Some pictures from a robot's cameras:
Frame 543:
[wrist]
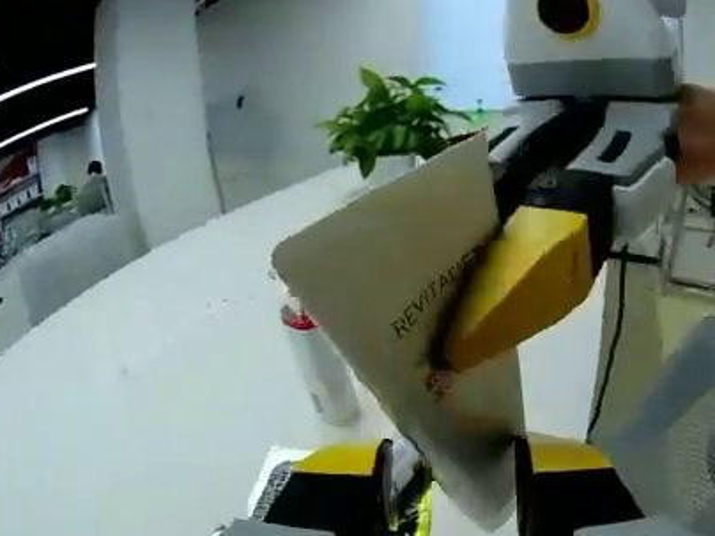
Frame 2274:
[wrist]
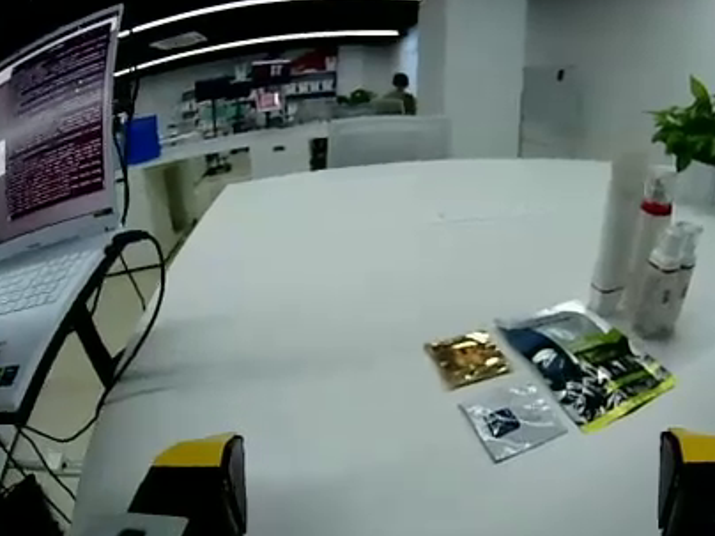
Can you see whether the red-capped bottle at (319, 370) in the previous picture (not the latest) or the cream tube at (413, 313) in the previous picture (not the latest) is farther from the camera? The red-capped bottle is deeper.
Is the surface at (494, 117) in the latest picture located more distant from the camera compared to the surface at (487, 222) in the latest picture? yep
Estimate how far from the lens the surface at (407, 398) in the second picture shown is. It's about 284 millimetres away.
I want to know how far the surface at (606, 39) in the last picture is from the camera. Close to 2072 millimetres.
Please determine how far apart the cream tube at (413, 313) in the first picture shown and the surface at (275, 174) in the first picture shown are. That's roughly 3224 millimetres.
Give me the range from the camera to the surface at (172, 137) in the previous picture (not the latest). Estimated at 2470 millimetres.
